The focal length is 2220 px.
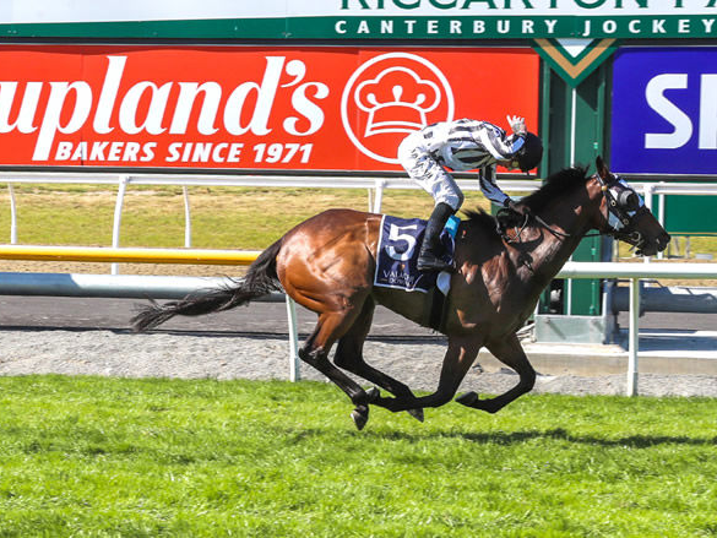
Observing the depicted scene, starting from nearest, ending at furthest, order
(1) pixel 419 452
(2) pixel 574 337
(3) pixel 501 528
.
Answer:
(3) pixel 501 528 < (1) pixel 419 452 < (2) pixel 574 337

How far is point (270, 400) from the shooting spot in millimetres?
12992

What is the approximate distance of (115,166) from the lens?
1853 centimetres

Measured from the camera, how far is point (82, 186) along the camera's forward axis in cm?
4775

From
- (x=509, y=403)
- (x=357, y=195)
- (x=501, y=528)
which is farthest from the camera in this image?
(x=357, y=195)

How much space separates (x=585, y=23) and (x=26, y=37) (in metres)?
4.74

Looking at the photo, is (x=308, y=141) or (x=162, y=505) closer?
(x=162, y=505)

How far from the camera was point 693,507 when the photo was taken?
862 centimetres

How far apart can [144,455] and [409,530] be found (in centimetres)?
241

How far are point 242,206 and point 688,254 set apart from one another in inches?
967

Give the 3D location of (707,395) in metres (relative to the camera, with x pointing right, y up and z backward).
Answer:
(2.22, -0.80, -14.12)

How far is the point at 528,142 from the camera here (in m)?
11.4

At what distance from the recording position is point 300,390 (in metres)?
13.6

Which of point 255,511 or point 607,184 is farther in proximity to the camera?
point 607,184

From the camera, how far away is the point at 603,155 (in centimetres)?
1708

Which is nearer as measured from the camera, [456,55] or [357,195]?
[456,55]

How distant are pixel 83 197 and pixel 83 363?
29625 mm

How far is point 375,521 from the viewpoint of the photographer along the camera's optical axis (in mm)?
8172

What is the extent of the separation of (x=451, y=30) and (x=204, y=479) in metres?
8.63

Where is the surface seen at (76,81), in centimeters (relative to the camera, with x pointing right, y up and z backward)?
(-233, 155, -1841)

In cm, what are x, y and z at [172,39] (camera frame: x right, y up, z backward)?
(-151, 186, -1803)

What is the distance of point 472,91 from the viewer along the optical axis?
1761 centimetres

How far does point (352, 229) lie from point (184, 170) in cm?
678
